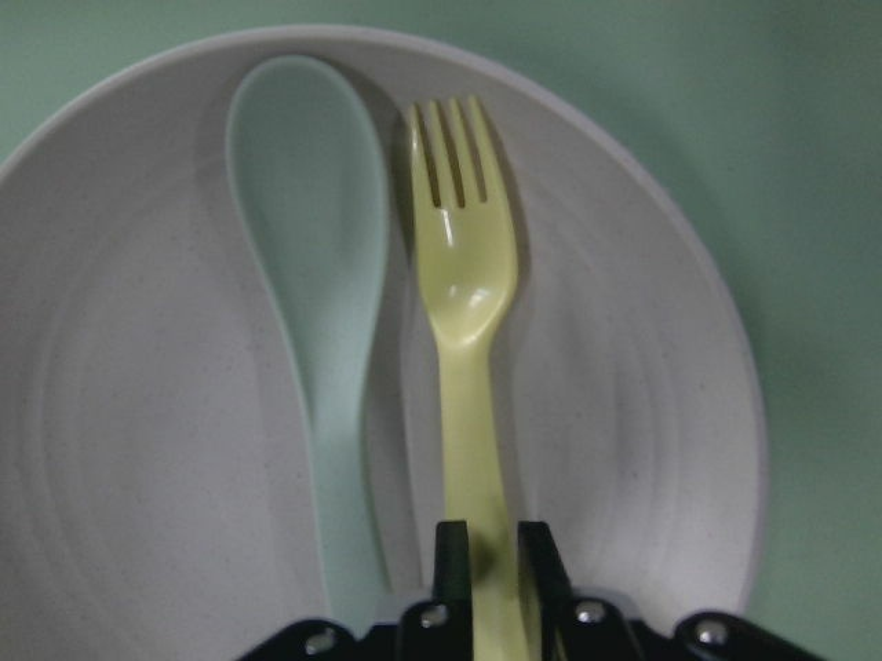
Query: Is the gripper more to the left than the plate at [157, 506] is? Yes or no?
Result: No
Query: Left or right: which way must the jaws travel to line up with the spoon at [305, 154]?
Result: Pretty sure it's left.
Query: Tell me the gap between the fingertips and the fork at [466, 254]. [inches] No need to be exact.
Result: Something like 3 inches.
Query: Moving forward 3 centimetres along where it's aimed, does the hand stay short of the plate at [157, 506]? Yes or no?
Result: No
